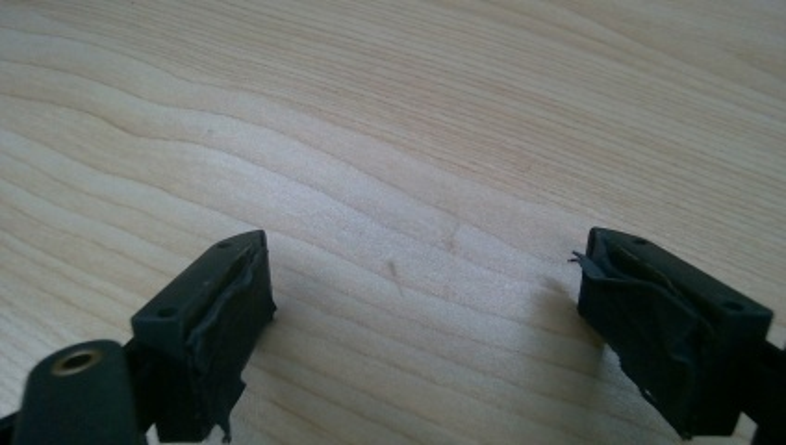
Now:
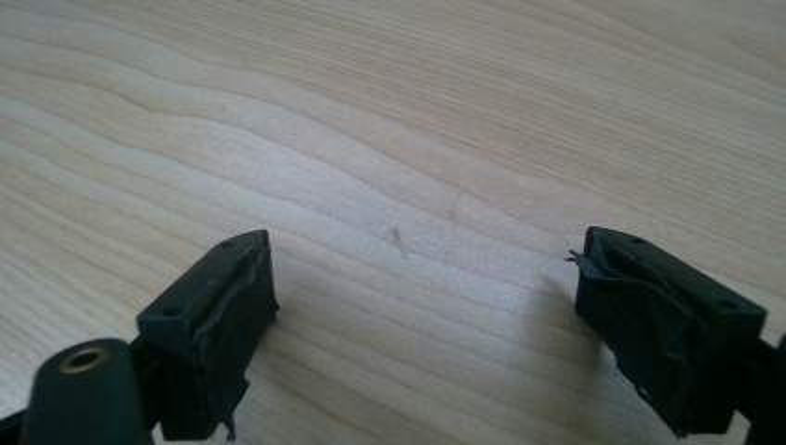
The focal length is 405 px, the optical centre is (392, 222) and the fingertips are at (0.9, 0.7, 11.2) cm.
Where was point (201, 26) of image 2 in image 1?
[187, 43]
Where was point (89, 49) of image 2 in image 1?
[71, 68]
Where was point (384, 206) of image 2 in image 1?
[380, 237]
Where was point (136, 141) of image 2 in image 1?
[119, 169]
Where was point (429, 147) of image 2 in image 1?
[426, 172]
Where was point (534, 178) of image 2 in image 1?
[536, 205]
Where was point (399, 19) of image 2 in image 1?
[394, 34]
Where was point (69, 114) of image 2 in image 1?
[49, 139]
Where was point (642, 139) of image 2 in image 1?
[647, 162]
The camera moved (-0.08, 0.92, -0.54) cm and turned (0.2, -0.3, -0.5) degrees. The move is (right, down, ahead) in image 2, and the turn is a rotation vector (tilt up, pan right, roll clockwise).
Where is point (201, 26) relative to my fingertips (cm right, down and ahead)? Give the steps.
Match in image 1: (187, 43)
Lens distortion: small
With the camera's turn undone = (187, 43) rotated by (-0.2, 0.3, 0.5) degrees = (192, 43)
Parallax in y = 43 - 26 = 17 px
Pixels from centre = 43 - 222 = -179 px
Depth = (focal length * move down - pixels from centre * move ahead) / parallax = (405 * 0.92 - (-179) * (-0.54)) / 17 = (372.6 - 96.66) / 17 = 275.94 / 17 = 16.2 cm
Right of the camera = (x - centre x) * depth / focal length = (201 - 392) * 16.2 / 405 = -7.6 cm
Down from the camera = (y - centre y) * depth / focal length = (26 - 222) * 16.2 / 405 = -7.8 cm
Offset = (right, down, depth) - fingertips = (-7.6, -7.8, 16.2) - (0.9, 0.7, 11.2) = (-8.5, -8.5, 5.0) cm
Between the fingers? no
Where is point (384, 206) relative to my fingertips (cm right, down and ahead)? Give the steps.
Match in image 1: (380, 237)
Lens distortion: small
With the camera's turn undone = (380, 237) rotated by (-0.2, 0.3, 0.5) degrees = (382, 238)
Parallax in y = 238 - 206 = 32 px
Pixels from centre = 238 - 222 = 16 px
Depth = (focal length * move down - pixels from centre * move ahead) / parallax = (405 * 0.92 - 16 * (-0.54)) / 32 = (372.6 - (-8.64)) / 32 = 381.24 / 32 = 11.9 cm
Right of the camera = (x - centre x) * depth / focal length = (384 - 392) * 11.9 / 405 = -0.2 cm
Down from the camera = (y - centre y) * depth / focal length = (206 - 222) * 11.9 / 405 = -0.5 cm
Offset = (right, down, depth) - fingertips = (-0.2, -0.5, 11.9) - (0.9, 0.7, 11.2) = (-1.1, -1.2, 0.7) cm
Between the fingers? maybe
